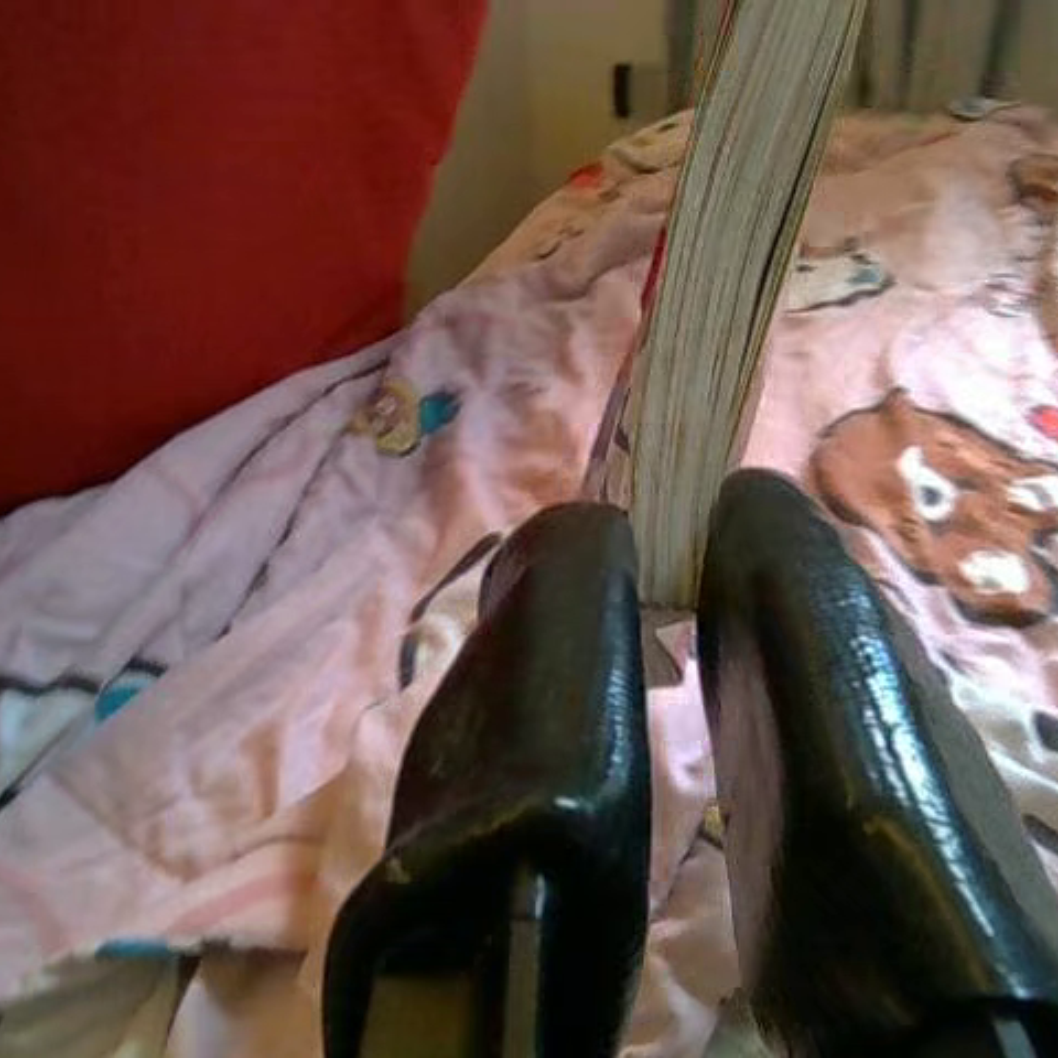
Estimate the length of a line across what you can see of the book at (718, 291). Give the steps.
True span ≈ 1.4 cm
Edges: (651, 272), (774, 308)
Span in the image = √((774 - 651)² + (308 - 272)²) = 128 px
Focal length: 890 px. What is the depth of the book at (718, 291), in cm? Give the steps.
Distance from the camera = focal length × true span / span in the image = 890 × 1.4 / 128 = 9.7 cm
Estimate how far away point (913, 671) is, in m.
0.065
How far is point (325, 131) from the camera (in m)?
0.555
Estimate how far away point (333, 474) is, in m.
0.598
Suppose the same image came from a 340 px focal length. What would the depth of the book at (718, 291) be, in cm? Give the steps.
Distance from the camera = focal length × true span / span in the image = 340 × 1.4 / 128 = 3.7 cm
